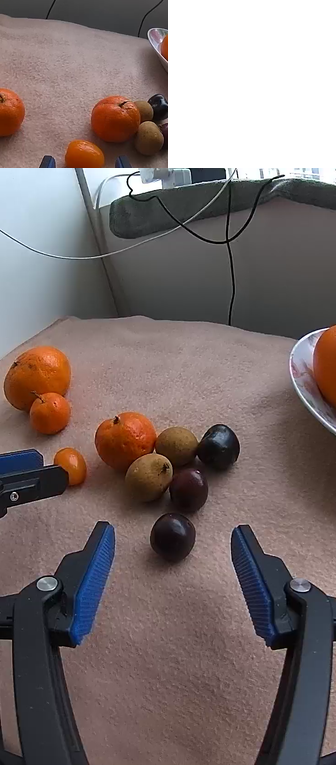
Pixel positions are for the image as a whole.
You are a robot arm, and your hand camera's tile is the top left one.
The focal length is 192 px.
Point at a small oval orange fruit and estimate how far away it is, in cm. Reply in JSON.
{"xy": [84, 156], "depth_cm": 12.9}
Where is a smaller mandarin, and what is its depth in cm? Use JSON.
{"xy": [1, 112], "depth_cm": 12.6}
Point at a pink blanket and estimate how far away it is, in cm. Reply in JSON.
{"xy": [58, 59], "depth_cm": 21.6}
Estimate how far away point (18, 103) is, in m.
0.136
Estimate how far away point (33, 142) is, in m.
0.145
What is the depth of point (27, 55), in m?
0.209
